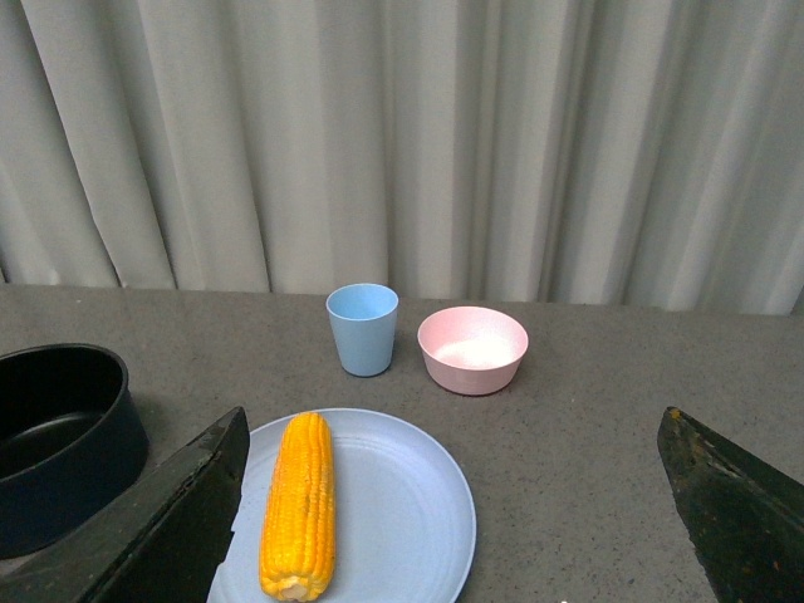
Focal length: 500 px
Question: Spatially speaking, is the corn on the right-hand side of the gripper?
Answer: no

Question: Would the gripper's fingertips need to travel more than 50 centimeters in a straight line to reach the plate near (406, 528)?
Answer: no

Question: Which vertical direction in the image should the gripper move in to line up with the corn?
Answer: down

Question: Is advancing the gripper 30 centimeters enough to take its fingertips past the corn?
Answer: yes

